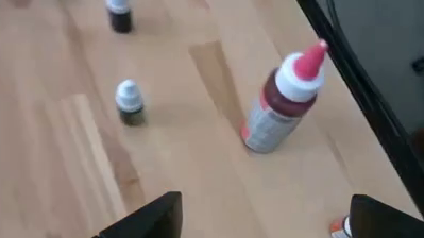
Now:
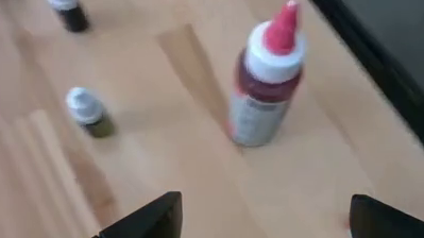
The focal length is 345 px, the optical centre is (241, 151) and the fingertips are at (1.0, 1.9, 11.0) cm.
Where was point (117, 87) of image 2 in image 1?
[151, 85]
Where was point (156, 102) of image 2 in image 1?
[182, 103]
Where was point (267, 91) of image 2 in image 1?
[286, 107]
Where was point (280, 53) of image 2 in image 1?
[305, 79]
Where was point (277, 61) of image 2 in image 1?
[301, 84]
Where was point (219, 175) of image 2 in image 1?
[229, 173]
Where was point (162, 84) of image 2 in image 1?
[189, 88]
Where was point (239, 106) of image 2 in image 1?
[260, 116]
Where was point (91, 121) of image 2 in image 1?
[133, 110]
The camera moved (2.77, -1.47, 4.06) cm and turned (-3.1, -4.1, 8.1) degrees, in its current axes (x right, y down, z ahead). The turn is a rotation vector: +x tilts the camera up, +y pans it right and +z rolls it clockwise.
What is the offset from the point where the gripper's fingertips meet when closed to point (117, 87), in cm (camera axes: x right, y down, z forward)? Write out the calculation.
Same point in image 1: (151, 85)
Lens distortion: small
Corrected for the turn = (151, 85) rotated by (3.1, 4.1, -8.1) degrees = (166, 78)
Shift in x = 166 - 117 = 49 px
Pixels from centre = 166 - 241 = -75 px
Depth = (focal length * move right - pixels from centre * move ahead) / shift = (345 * 2.77 - (-75) * 4.06) / 49 = (955.65 - (-304.5)) / 49 = 1260.15 / 49 = 25.7 cm
Right of the camera = (x - centre x) * depth / focal length = (117 - 241) * 25.7 / 345 = -9.2 cm
Down from the camera = (y - centre y) * depth / focal length = (87 - 151) * 25.7 / 345 = -4.8 cm
From the fingertips = (right, down, depth) - fingertips = (-9.2, -4.8, 25.7) - (1.0, 1.9, 11.0) = (-10.2, -6.7, 14.7) cm
Between the fingers? no
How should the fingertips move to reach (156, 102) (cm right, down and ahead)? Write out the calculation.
Same point in image 1: (182, 103)
Lens distortion: small
Corrected for the turn = (182, 103) rotated by (3.1, 4.1, -8.1) degrees = (199, 92)
Shift in x = 199 - 156 = 43 px
Pixels from centre = 199 - 241 = -42 px
Depth = (focal length * move right - pixels from centre * move ahead) / shift = (345 * 2.77 - (-42) * 4.06) / 43 = (955.65 - (-170.52)) / 43 = 1126.17 / 43 = 26.2 cm
Right of the camera = (x - centre x) * depth / focal length = (156 - 241) * 26.2 / 345 = -6.5 cm
Down from the camera = (y - centre y) * depth / focal length = (102 - 151) * 26.2 / 345 = -3.7 cm
From the fingertips = (right, down, depth) - fingertips = (-6.5, -3.7, 26.2) - (1.0, 1.9, 11.0) = (-7.5, -5.6, 15.2) cm
Between the fingers? no
